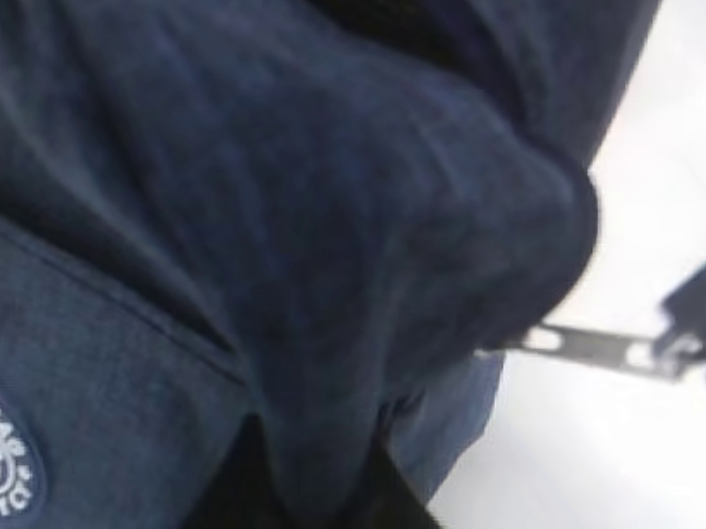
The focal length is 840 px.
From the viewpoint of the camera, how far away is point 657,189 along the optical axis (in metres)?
0.34

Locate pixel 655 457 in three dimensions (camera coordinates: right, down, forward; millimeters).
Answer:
(92, 59, 270)

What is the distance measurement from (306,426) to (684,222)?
0.27 m

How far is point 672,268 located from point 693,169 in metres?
0.05

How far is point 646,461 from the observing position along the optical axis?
269 millimetres

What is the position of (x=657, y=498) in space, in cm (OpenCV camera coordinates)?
(9.0, 7.0, 26.2)

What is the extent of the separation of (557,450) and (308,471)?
18.6 cm

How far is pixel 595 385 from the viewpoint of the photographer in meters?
0.28

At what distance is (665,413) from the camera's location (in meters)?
0.28

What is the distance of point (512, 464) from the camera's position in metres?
0.26

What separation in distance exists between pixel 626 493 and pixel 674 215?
0.12 m

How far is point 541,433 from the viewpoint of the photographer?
0.27m

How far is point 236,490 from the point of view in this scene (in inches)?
3.68

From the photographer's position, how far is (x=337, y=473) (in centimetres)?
9.6

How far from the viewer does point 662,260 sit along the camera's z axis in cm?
31.5

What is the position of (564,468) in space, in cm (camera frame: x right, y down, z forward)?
(6.3, 6.1, 26.3)

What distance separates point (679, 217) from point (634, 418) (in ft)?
0.30
